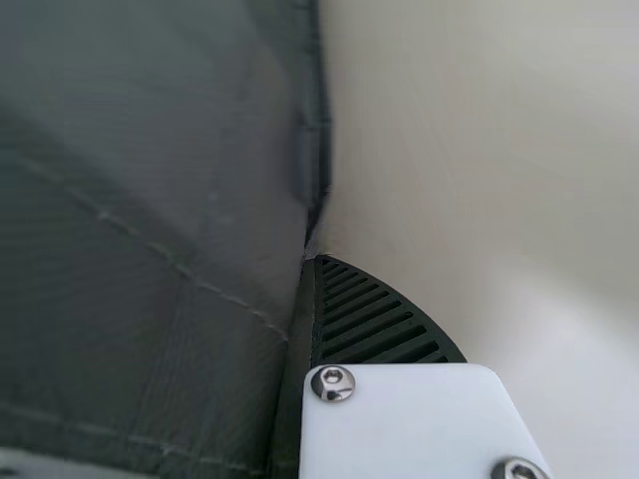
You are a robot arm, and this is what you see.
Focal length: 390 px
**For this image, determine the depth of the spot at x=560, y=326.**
about 158 mm

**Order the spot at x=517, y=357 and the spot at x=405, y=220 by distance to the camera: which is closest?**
the spot at x=517, y=357

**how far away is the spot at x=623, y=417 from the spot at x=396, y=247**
about 115 mm

